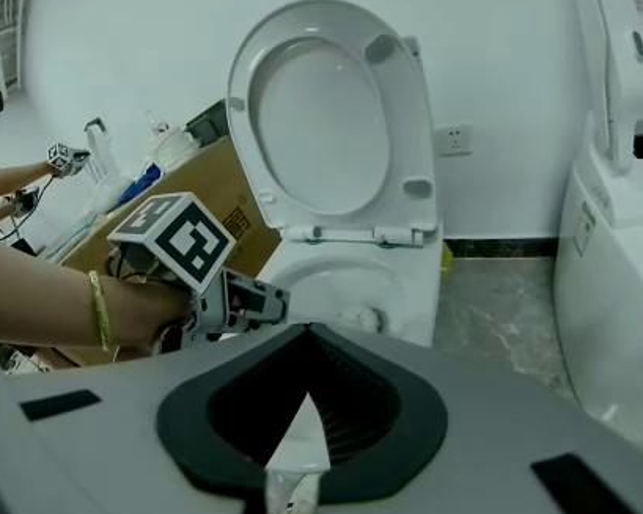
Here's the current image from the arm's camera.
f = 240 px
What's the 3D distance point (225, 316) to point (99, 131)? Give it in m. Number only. 1.312
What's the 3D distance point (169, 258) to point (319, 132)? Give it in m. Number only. 0.302
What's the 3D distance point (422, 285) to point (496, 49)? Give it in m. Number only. 0.539
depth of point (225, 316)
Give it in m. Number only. 0.212
